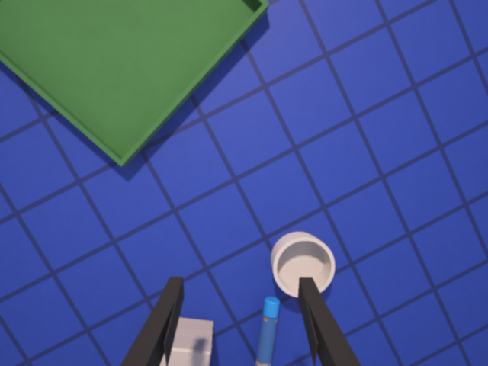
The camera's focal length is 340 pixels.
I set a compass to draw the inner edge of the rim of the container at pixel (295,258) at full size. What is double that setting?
40 millimetres
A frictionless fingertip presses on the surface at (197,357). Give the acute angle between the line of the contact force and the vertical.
1 deg
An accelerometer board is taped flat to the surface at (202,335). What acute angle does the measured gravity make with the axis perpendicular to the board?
90 deg
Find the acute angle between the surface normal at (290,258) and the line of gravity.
0 deg
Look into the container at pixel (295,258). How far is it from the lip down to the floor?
16 millimetres
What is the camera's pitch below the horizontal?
83 deg
